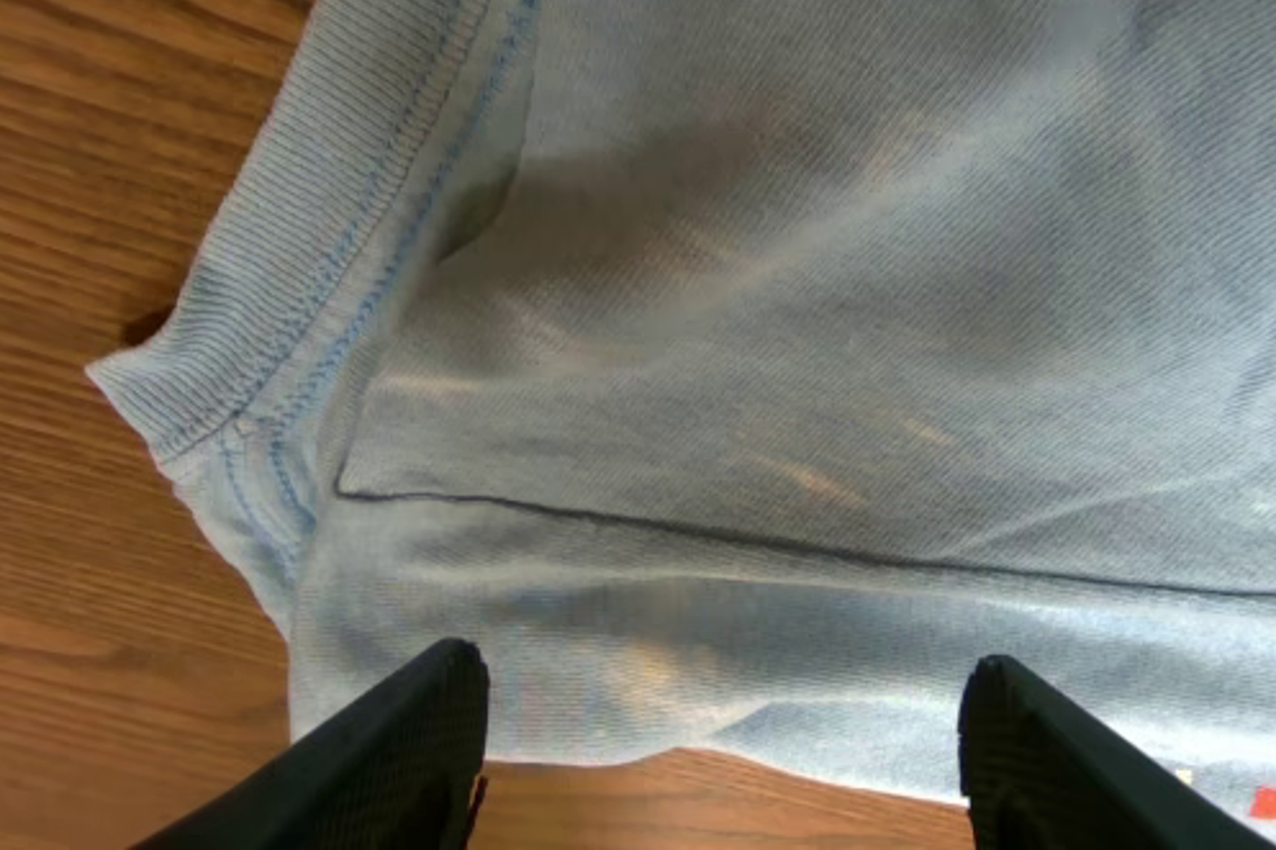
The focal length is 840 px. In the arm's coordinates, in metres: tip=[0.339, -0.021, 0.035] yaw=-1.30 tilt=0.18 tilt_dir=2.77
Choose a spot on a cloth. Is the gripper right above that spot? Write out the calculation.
Cloth: at (856, 306)
Where the gripper would land: (754, 452)
Gap right in the picture ≈ 0.012 m
Gap up in the picture ≈ 0.026 m
Picture right, in the arm's axes = (cos(yaw), sin(yaw)) = (cos(-1.30), sin(-1.30)) = (0.267, -0.964)
Picture up, in the arm's axes = (-sin(yaw), cos(yaw)) = (0.964, 0.267)
Move = gap right × picture right + gap up × picture up = 0.012 × (0.267, -0.964) + 0.026 × (0.964, 0.267) = (0.028, -0.005) m
Target = tip + move = (0.339, -0.021) + (0.028, -0.005) = (0.367, -0.026) m
Length of the move = √(0.028² + (-0.005)²) = 0.028 m
Lined up (within 0.02 m)? 0.028 ≥ 0.02, so no
